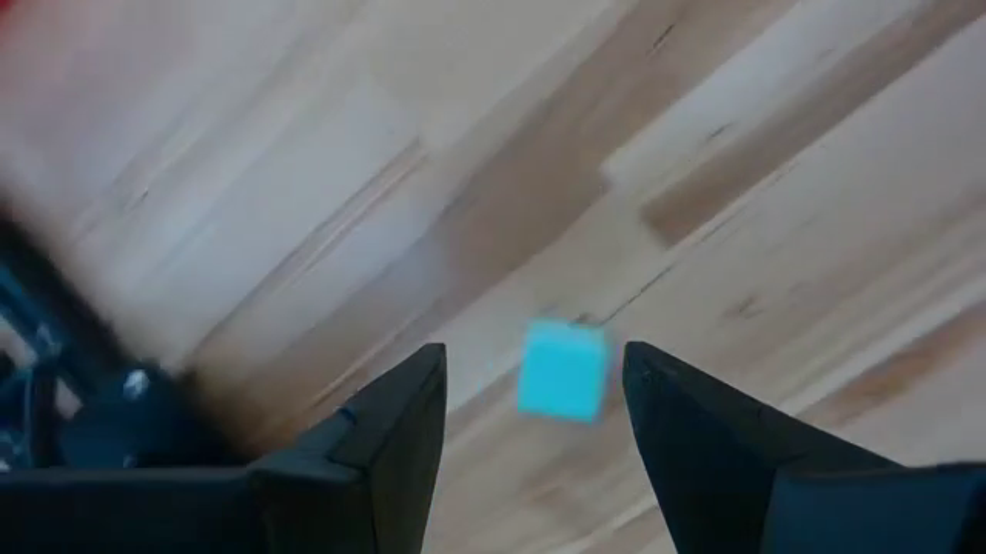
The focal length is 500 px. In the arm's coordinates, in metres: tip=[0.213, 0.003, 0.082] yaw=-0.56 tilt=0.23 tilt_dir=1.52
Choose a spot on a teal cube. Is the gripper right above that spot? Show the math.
Teal cube: at (563, 370)
Spot straight below the gripper: (548, 293)
Offset right in the picture ≈ 0.005 m
Offset up in the picture ≈ -0.024 m
Picture right, in the arm's axes = (cos(yaw), sin(yaw)) = (cos(-0.56), sin(-0.56)) = (0.847, -0.531)
Picture up, in the arm's axes = (-sin(yaw), cos(yaw)) = (0.531, 0.847)
Move = offset right * picture right + offset up * picture up = 0.005 * (0.847, -0.531) + (-0.024) * (0.531, 0.847) = (-0.009, -0.023) m
New position = tip + move = (0.213, 0.003) + (-0.009, -0.023) = (0.204, -0.020) m
Length of the move = sqrt((-0.009)^2 + (-0.023)^2) = 0.025 m
Lined up (within 0.02 m)? 0.025 >= 0.02, so no
